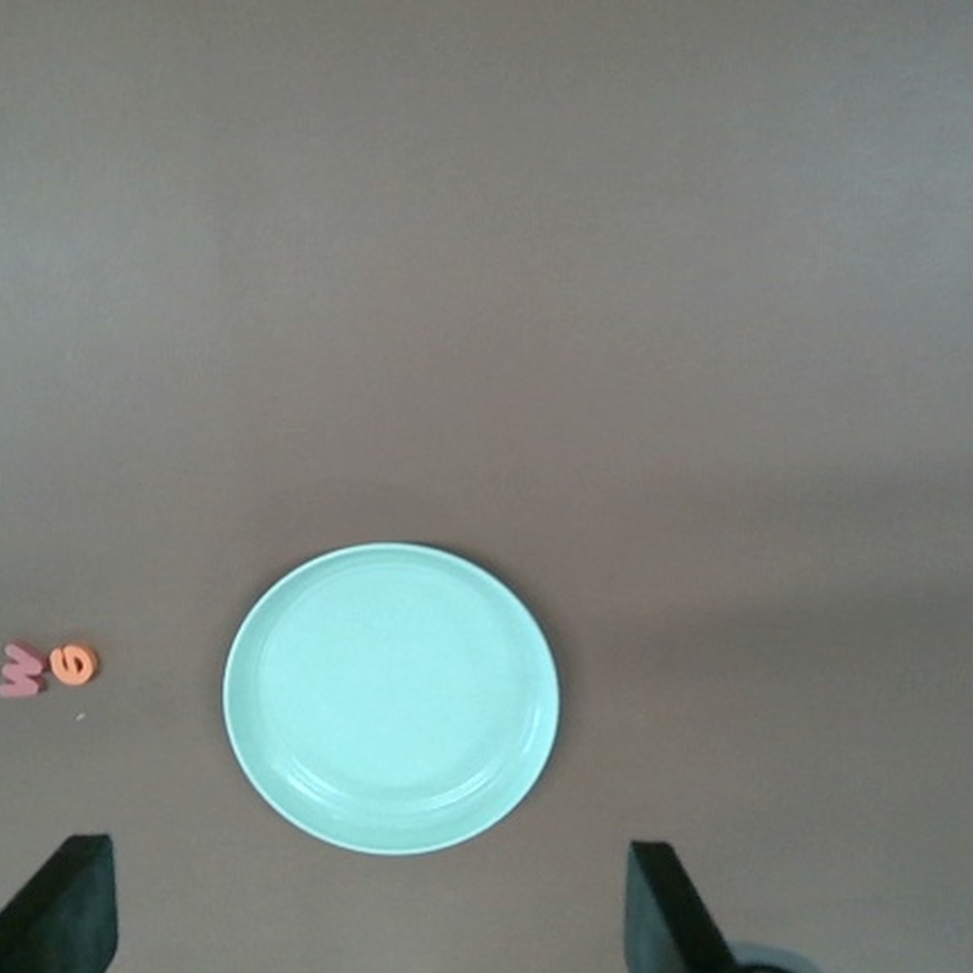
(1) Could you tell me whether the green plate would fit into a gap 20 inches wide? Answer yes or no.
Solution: yes
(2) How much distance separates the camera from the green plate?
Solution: 21.2 inches
